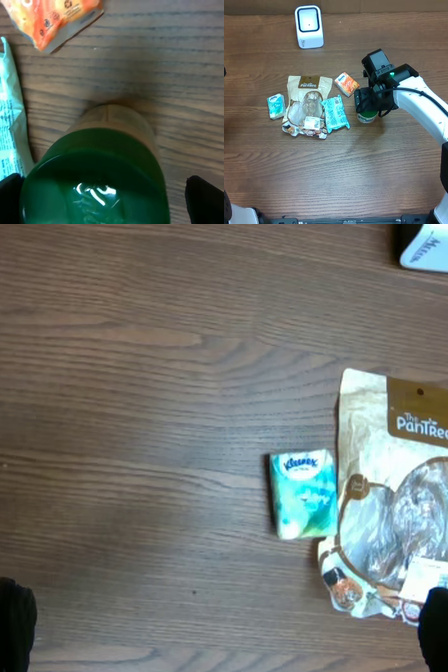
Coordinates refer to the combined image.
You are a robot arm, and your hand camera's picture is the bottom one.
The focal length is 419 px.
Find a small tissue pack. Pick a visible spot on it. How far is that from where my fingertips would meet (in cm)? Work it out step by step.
Where the fingertips would meet: pixel (219, 604), depth ~ 9.5 cm
Small tissue pack: pixel (304, 491), depth ~ 35.9 cm
Forward = object depth - fingertip depth = 35.9 - 9.5 = 26.4 cm
Right of the fingertips ~ 7.1 cm
Down from the fingertips ~ -0.3 cm
Distance = sqrt(forward**2 + right**2 + down**2) = sqrt(26.4**2 + 7.1**2 + (-0.3)**2) = 27.3 cm
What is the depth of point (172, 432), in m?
0.38
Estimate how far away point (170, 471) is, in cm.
37.5
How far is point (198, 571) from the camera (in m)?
0.38
